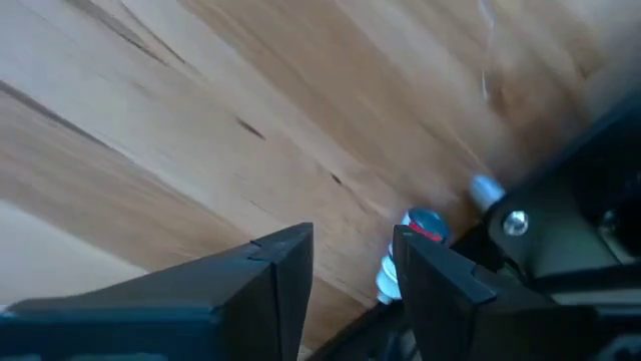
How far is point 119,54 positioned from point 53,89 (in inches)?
1.07

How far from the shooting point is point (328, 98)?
0.122 m

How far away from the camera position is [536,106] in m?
0.131

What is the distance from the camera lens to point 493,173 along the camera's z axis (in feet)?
0.476

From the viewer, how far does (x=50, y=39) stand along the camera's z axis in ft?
0.339

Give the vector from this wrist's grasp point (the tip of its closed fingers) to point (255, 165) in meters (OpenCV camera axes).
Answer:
(-0.039, -0.025, 0.023)

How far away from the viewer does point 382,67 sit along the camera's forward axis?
0.118 meters

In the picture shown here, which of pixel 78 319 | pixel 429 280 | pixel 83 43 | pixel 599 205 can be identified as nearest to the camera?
pixel 78 319

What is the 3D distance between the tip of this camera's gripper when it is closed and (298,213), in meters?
0.042

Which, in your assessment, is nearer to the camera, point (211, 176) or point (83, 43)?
point (83, 43)

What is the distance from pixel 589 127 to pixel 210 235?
0.557 feet

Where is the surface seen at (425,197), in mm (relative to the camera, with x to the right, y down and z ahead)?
(45, 7, 147)

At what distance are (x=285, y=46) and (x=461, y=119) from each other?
0.244 feet

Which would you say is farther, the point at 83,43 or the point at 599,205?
the point at 599,205

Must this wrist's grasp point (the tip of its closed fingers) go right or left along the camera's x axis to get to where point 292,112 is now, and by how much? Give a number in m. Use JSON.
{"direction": "left", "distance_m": 0.023}

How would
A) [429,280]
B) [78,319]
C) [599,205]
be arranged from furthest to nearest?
[599,205]
[429,280]
[78,319]

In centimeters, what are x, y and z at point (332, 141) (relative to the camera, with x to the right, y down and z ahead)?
(0.2, -1.6, 13.0)

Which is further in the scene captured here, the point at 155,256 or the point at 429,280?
the point at 155,256

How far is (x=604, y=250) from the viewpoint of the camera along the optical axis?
0.130 m

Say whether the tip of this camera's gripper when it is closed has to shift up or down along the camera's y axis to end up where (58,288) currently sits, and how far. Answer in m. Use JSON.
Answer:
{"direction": "down", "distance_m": 0.032}

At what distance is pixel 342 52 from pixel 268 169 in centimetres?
5.3

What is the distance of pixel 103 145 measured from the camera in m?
0.122

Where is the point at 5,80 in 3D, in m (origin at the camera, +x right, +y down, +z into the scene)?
(-0.107, -0.034, 0.108)

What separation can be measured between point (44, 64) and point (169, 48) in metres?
0.041

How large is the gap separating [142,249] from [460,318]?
136 mm

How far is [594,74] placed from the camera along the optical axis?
5.02 inches

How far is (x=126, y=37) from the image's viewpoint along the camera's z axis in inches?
4.15
